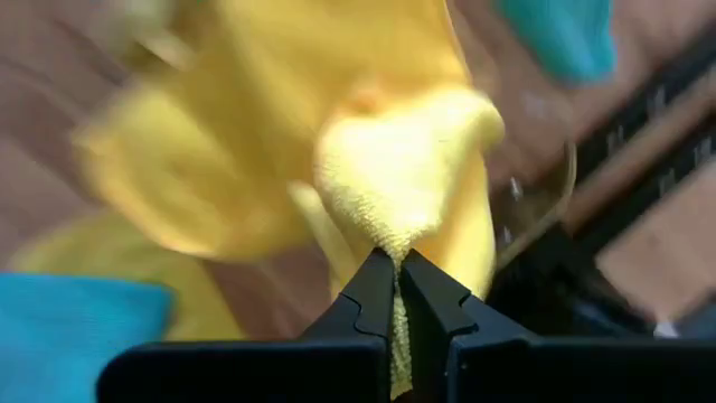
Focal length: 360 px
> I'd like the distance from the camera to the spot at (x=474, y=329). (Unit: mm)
61 mm
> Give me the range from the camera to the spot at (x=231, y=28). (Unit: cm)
16.5 cm
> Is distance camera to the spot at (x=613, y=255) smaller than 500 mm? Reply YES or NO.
YES
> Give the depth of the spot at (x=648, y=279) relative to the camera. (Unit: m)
0.302 m
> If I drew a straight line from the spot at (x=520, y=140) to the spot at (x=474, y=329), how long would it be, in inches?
9.7 in
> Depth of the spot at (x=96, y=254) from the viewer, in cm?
26.4 cm
